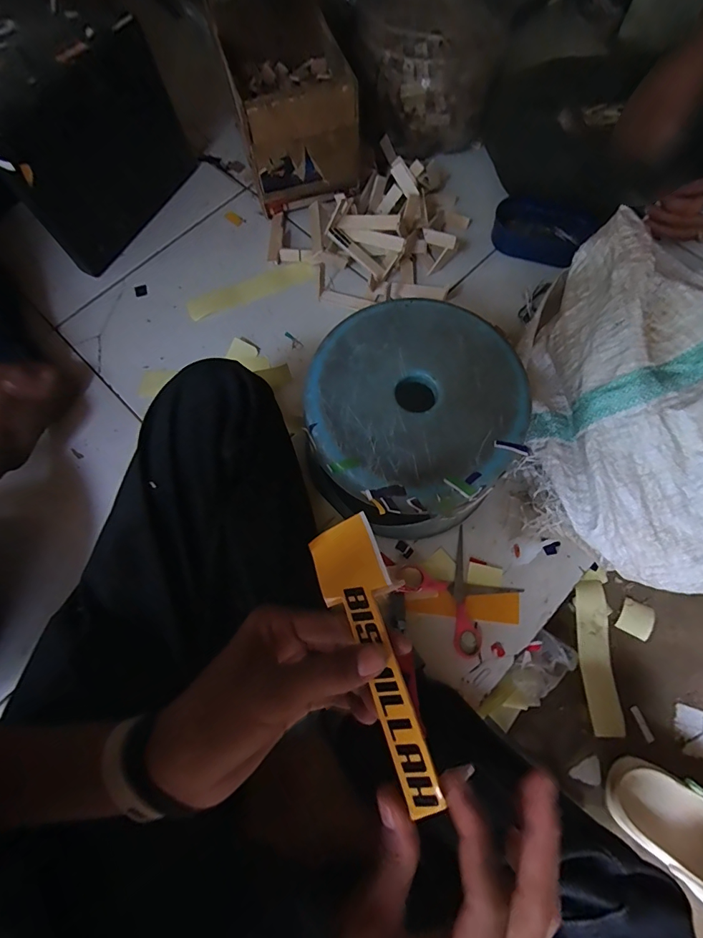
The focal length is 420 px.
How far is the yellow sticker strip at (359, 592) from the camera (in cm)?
24.0
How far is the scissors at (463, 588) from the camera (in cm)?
51.7
